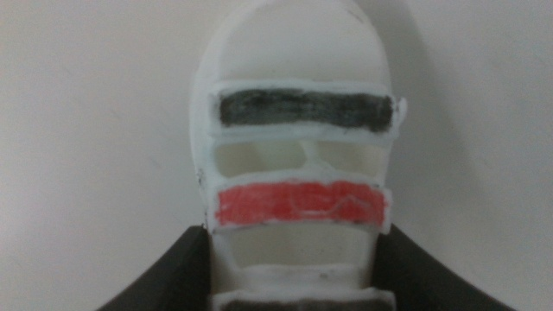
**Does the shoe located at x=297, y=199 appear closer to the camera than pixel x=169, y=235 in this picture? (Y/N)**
Y.

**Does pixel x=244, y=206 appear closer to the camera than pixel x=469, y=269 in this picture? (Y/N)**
Y.

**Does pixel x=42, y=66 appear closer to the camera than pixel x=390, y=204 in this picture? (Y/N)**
Y.

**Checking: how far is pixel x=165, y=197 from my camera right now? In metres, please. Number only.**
0.139

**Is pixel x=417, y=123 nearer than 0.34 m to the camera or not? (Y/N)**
Y.

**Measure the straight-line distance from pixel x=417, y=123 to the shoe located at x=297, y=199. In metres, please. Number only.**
0.074

